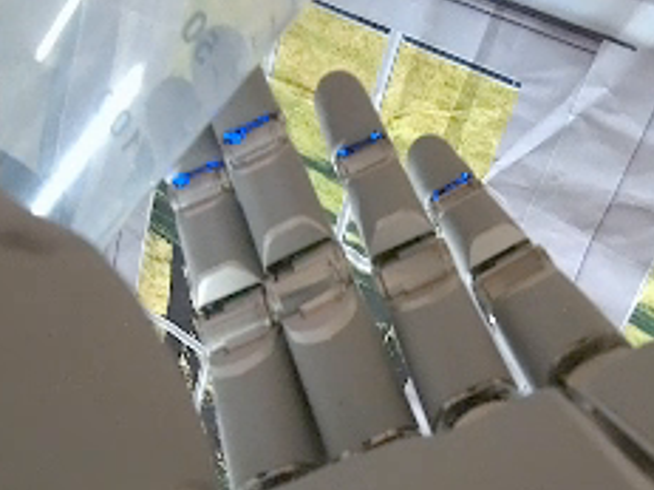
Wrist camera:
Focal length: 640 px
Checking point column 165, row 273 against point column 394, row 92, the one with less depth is point column 394, row 92.
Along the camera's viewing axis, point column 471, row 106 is 533 mm out.
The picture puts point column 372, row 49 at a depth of 582 mm.
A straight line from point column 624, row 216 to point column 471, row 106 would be 149 mm long.
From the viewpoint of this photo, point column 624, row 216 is 470 mm away.
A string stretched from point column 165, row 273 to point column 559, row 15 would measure 514 mm.
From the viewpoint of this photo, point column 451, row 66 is 540 mm away.
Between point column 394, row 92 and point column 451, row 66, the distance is 56 mm.
